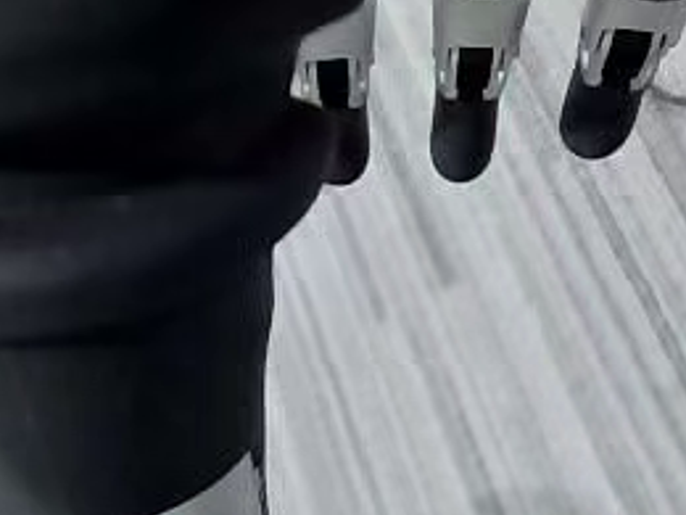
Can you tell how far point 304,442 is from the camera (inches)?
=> 28.7 inches
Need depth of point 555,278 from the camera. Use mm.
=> 649 millimeters
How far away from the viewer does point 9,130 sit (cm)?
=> 4.4 centimeters
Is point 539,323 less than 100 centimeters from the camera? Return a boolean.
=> true
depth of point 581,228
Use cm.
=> 65.2 centimeters
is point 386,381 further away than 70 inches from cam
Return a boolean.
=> false
